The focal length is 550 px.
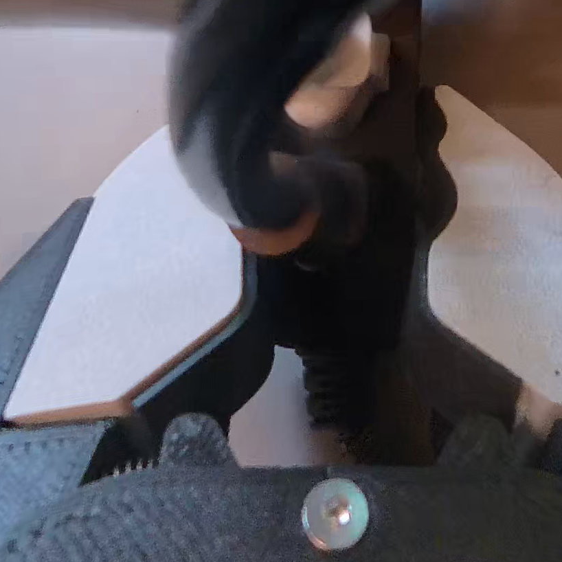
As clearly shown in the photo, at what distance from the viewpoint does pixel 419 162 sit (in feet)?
0.378

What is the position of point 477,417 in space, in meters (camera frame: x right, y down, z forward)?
(0.022, 0.014, 0.065)

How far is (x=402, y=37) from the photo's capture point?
11.2 centimetres

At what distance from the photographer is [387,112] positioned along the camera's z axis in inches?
4.49

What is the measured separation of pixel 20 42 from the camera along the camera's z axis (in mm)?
178

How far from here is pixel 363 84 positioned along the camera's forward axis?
100 millimetres

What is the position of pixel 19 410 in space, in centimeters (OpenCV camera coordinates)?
(-2.8, 1.3, 7.1)

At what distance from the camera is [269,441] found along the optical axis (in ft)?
0.547

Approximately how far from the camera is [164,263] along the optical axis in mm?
84

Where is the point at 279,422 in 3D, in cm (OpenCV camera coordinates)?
(0.1, 3.5, 16.6)

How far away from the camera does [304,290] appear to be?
12.4 cm

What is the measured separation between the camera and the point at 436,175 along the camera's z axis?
0.324 feet
